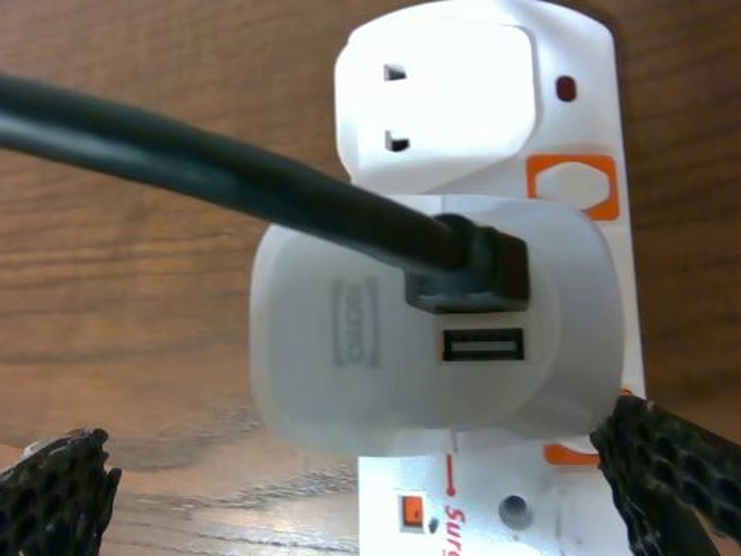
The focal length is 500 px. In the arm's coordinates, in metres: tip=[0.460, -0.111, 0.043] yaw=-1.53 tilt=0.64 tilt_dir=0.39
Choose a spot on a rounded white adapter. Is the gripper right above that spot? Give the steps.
Rounded white adapter: at (382, 376)
Where the gripper would land: (334, 459)
Error right in the image ≈ 0.011 m
Error up in the image ≈ 0.017 m
Image right, in the arm's axes = (cos(yaw), sin(yaw)) = (cos(-1.53), sin(-1.53)) = (0.041, -0.999)
Image up, in the arm's axes = (-sin(yaw), cos(yaw)) = (0.999, 0.041)
Move = error right × image right + error up × image up = 0.011 × (0.041, -0.999) + 0.017 × (0.999, 0.041) = (0.017, -0.010) m
Goal = tip + move = (0.460, -0.111) + (0.017, -0.010) = (0.477, -0.121) m
Length of the move = √(0.017² + (-0.010)²) = 0.01972 m
Lined up (within 0.02 m)? 0.01972 < 0.02, so yes
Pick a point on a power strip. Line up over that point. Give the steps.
Power strip: at (479, 110)
Where the gripper would land: (334, 459)
Error right in the image ≈ 0.030 m
Error up in the image ≈ 0.077 m
Image right, in the arm's axes = (cos(yaw), sin(yaw)) = (cos(-1.53), sin(-1.53)) = (0.041, -0.999)
Image up, in the arm's axes = (-sin(yaw), cos(yaw)) = (0.999, 0.041)
Move = error right × image right + error up × image up = 0.030 × (0.041, -0.999) + 0.077 × (0.999, 0.041) = (0.078, -0.027) m
Goal = tip + move = (0.460, -0.111) + (0.078, -0.027) = (0.538, -0.138) m
Length of the move = √(0.078² + (-0.027)²) = 0.083 m
Lined up to begin with (within 0.02 m)? 0.083 ≥ 0.02, so no
